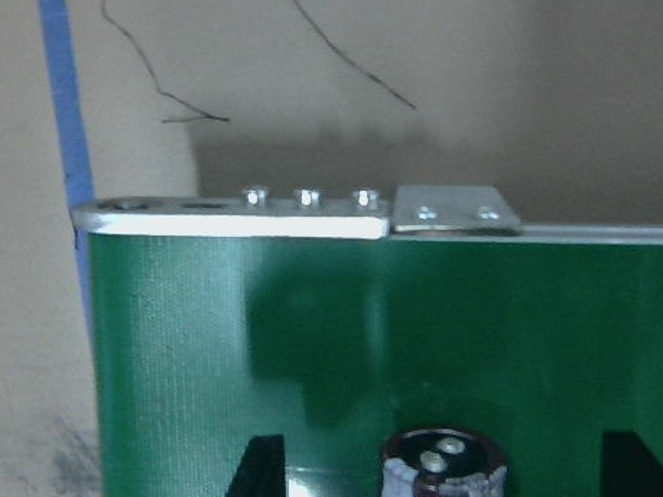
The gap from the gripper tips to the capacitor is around 0.2 inches.
